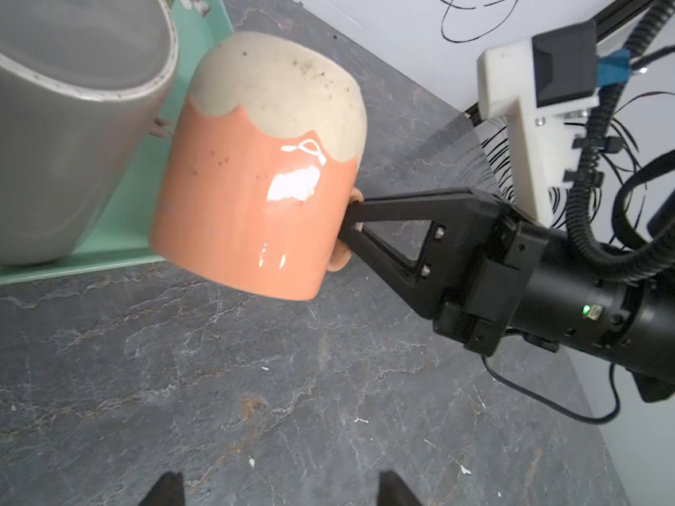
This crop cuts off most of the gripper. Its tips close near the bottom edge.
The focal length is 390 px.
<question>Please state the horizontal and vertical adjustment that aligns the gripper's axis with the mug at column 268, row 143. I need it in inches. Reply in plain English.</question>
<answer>0.1 inches left and 2.3 inches up, then it's aligned.</answer>
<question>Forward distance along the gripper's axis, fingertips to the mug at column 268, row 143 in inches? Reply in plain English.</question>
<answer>I'd say 4.2 inches.</answer>
